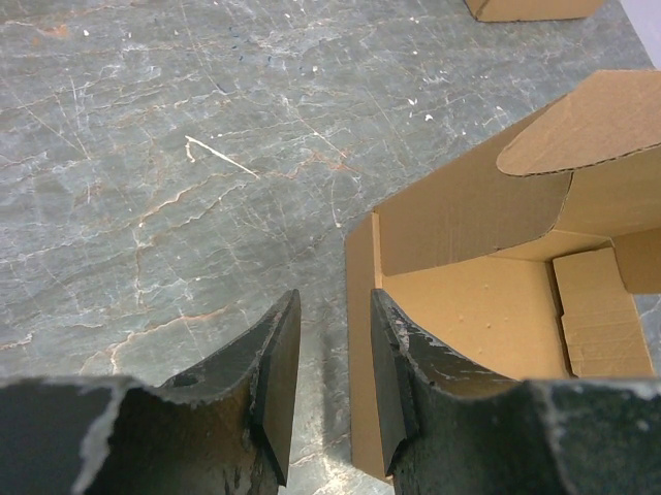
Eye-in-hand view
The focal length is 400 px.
[request] What lateral offset do the fingertips have to make up to be aligned with the compact ready-made brown cardboard box near (482,244)?
[reply] 70 mm to the right
[request] Along the approach direction, how far is the compact ready-made brown cardboard box near (482,244) past the fingertips?
[reply] 38 mm
